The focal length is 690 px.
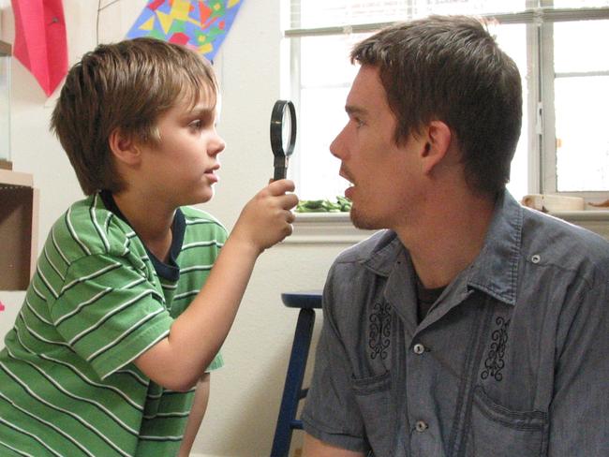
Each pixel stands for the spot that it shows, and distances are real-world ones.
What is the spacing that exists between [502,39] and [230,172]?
3.31 ft

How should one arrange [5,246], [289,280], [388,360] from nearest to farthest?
1. [388,360]
2. [5,246]
3. [289,280]

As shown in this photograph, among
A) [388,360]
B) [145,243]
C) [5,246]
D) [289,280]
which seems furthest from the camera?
[289,280]

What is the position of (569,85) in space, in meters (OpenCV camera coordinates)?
(0.87, -0.47, 2.29)

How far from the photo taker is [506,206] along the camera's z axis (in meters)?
0.98

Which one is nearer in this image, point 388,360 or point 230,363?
point 388,360

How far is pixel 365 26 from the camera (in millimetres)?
2312

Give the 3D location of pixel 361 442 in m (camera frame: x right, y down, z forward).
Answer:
(0.09, 0.32, 1.05)

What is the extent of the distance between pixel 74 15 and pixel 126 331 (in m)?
1.72

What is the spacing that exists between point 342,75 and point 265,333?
932 millimetres

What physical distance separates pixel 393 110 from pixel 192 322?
0.43m

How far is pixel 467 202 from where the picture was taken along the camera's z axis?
1.01 metres

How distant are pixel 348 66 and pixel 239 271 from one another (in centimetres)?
151

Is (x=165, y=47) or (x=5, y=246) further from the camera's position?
(x=5, y=246)

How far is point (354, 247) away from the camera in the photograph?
110 cm

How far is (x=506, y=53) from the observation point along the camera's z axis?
40.3 inches

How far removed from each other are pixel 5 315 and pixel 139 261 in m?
1.60

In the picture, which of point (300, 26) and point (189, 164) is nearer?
point (189, 164)

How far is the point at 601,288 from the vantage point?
2.80 feet

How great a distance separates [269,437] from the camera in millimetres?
2182

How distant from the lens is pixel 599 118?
227cm

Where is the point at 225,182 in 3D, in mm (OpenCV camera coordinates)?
(-256, -150, 2240)

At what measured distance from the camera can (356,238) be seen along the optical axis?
214 cm
